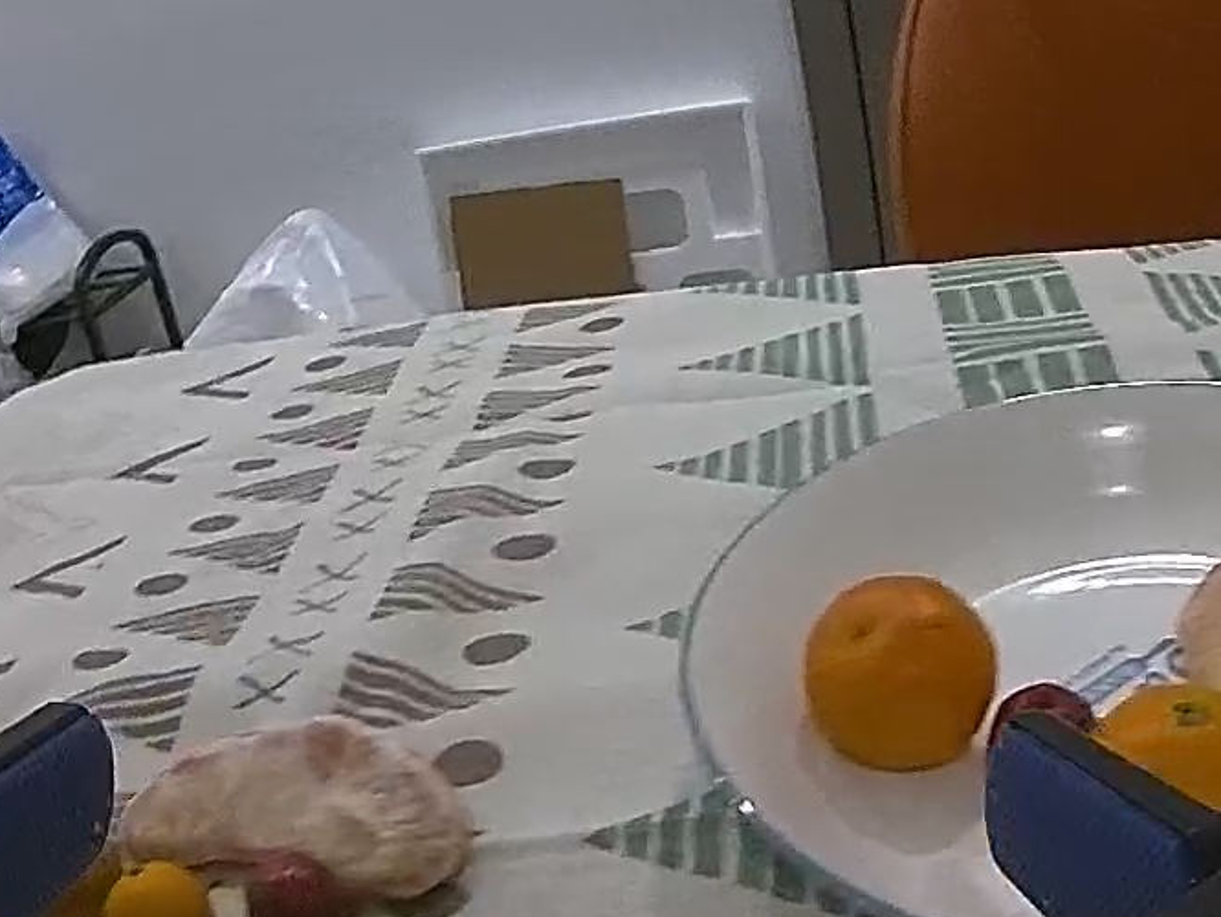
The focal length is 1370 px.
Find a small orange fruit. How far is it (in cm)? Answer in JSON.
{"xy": [904, 672], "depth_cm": 27.1}
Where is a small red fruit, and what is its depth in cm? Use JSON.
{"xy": [303, 912], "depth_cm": 26.7}
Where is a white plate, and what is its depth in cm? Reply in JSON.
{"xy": [1077, 514], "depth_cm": 33.7}
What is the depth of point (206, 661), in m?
0.384
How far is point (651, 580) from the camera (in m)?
0.384
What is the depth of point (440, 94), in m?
1.840
